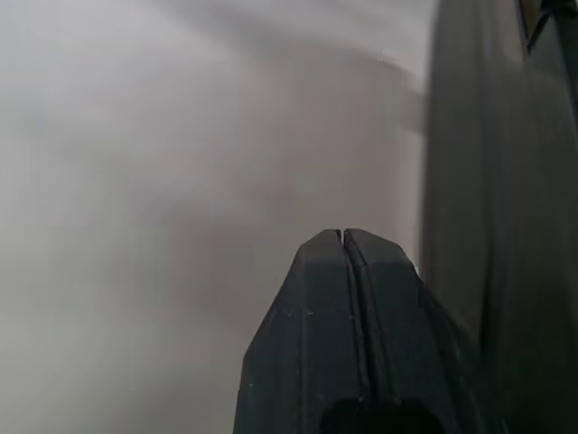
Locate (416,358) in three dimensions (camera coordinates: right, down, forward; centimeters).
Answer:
(1.5, 1.7, 6.1)

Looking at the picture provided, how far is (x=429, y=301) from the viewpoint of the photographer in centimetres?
6.9

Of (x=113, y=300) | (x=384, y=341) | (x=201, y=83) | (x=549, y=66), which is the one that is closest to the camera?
(x=384, y=341)

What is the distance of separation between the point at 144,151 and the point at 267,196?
4.3 cm

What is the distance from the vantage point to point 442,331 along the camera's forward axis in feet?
0.21

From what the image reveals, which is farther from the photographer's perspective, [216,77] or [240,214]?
[216,77]

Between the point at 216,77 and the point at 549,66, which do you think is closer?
the point at 549,66

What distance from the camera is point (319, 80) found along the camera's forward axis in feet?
0.68

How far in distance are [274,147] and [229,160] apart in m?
0.02

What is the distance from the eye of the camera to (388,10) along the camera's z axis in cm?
24.9

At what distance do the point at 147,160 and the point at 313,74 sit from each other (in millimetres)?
82

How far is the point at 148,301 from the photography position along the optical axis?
0.14 metres

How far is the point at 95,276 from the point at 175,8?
5.22 inches

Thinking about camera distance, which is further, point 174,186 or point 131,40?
point 131,40

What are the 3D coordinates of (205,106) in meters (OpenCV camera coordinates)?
(-0.031, -0.041, 0.187)

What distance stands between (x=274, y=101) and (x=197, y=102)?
2.9 cm

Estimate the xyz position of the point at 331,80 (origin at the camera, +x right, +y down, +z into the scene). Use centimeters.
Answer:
(1.8, -5.7, 20.9)

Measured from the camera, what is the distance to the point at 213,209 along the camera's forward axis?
6.30 inches

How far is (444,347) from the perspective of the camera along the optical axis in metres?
0.06

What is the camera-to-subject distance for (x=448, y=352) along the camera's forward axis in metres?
0.06

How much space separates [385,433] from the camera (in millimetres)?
59

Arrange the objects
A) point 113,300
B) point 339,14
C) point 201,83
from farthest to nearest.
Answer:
point 339,14 > point 201,83 > point 113,300

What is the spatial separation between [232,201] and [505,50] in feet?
0.30
